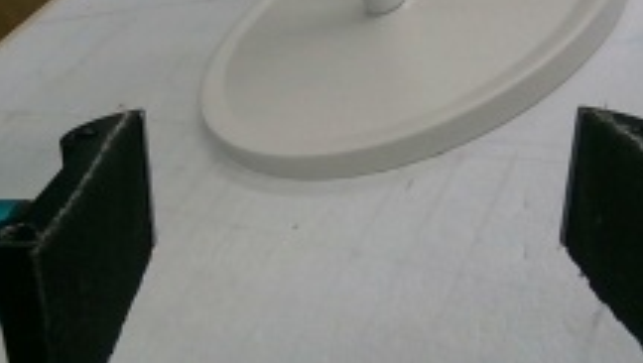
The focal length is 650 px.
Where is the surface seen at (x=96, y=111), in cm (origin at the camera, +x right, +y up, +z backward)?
(-14.1, 4.4, -39.7)

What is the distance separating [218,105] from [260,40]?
55 millimetres

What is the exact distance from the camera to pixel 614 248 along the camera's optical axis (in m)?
0.091

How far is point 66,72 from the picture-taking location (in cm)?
47.5

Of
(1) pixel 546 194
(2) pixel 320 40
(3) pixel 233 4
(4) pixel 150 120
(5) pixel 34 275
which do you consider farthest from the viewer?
(3) pixel 233 4

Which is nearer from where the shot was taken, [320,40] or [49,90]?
[320,40]

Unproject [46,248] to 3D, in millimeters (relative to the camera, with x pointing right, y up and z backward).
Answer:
(-29, -7, -68)

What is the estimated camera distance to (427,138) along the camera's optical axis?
0.759ft

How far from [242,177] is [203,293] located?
60mm

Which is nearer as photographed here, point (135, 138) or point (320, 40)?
point (135, 138)

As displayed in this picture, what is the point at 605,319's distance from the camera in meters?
0.166

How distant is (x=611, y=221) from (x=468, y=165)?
5.30 inches

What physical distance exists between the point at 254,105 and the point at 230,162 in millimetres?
28

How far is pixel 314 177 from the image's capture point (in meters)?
0.254

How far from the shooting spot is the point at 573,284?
0.177 meters

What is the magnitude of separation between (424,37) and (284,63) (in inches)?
2.80

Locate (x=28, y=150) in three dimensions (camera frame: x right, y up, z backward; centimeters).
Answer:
(-18.7, 2.0, -40.2)

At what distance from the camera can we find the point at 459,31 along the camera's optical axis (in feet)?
0.866

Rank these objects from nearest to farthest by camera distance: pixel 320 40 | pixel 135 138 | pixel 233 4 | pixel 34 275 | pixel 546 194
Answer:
pixel 34 275
pixel 135 138
pixel 546 194
pixel 320 40
pixel 233 4

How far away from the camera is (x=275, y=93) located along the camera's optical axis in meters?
0.291

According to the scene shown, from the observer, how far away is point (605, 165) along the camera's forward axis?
3.60 inches

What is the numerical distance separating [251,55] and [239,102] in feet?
0.141

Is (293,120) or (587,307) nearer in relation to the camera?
(587,307)
